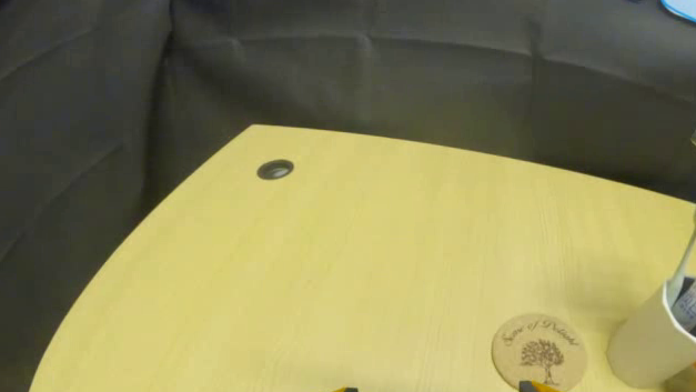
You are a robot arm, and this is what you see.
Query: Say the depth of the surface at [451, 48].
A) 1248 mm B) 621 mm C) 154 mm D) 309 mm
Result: B
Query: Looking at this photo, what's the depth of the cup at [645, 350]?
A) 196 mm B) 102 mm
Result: A
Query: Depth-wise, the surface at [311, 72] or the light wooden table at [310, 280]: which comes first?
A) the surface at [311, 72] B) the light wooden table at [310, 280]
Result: B
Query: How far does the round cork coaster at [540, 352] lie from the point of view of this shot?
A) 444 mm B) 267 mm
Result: B
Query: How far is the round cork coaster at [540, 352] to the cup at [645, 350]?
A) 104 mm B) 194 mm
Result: A
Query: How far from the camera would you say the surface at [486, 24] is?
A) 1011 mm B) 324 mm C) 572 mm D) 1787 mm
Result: C
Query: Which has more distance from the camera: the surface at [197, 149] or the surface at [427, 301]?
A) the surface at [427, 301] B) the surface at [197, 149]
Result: B
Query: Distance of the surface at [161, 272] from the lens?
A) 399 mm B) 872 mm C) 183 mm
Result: A
